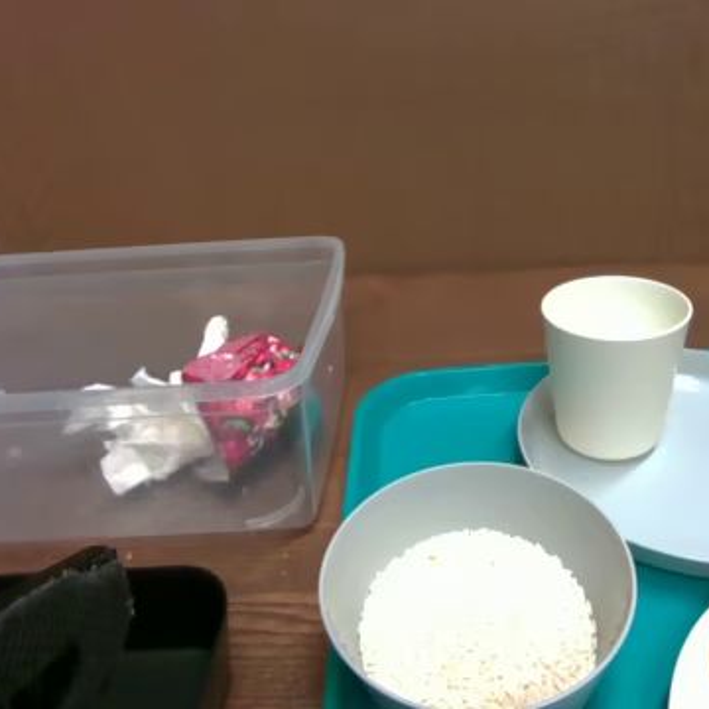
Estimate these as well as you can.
Q: lateral delta fingertips to the white cup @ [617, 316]
Round it.
A: The arm's lateral step to align the jaws with the white cup is 10 cm to the right.
Q: the depth at the small grey bowl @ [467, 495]? Round it.
A: The distance from the camera to the small grey bowl is 30 cm.
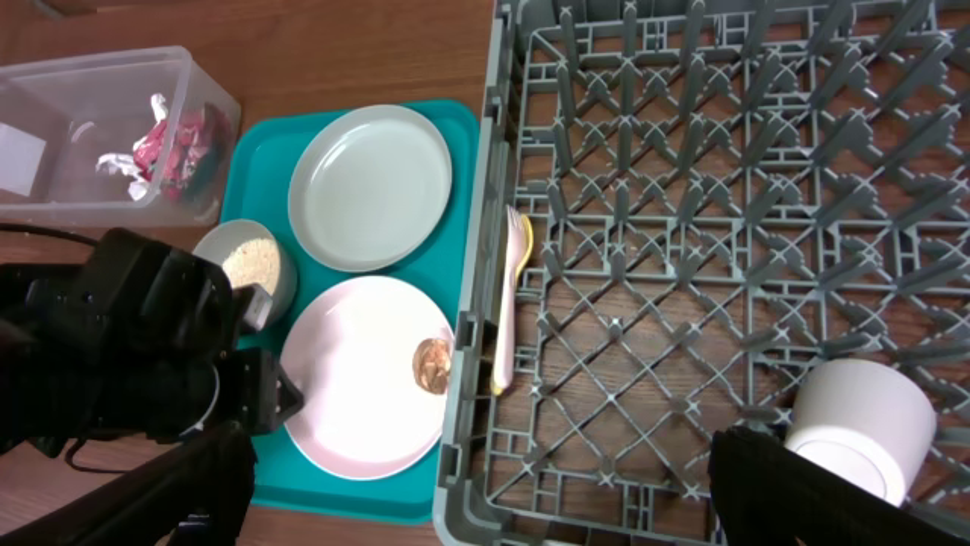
Q: lateral delta fingertips to the white cup @ [864, 429]
Round it.
A: The arm's lateral step to align the jaws with the white cup @ [864, 429] is 21 cm to the right.
Q: the depth at the white cup @ [864, 429]? Round it.
A: The distance from the camera to the white cup @ [864, 429] is 27 cm.
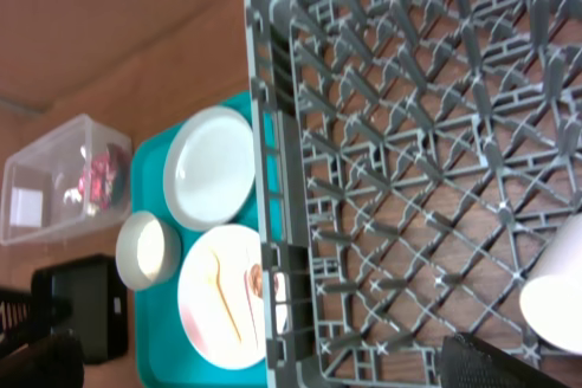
Q: lateral delta fingertips to the white cup @ [581, 296]
Round it.
A: The arm's lateral step to align the jaws with the white cup @ [581, 296] is 19 cm to the right.
Q: the depth at the white cup @ [581, 296]? Round it.
A: The distance from the camera to the white cup @ [581, 296] is 23 cm.
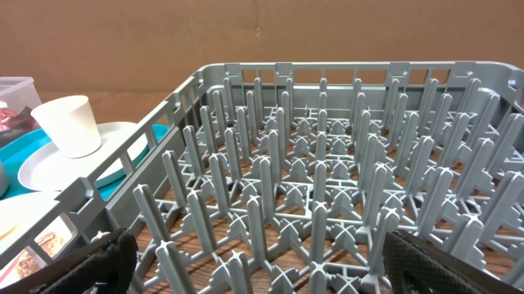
Q: lateral delta fingertips to the white cup @ [64, 118]
Round it.
A: The arm's lateral step to align the jaws with the white cup @ [64, 118] is 29 cm to the left.
Q: the depth at the white cup @ [64, 118]? Round it.
A: The distance from the camera to the white cup @ [64, 118] is 39 cm.
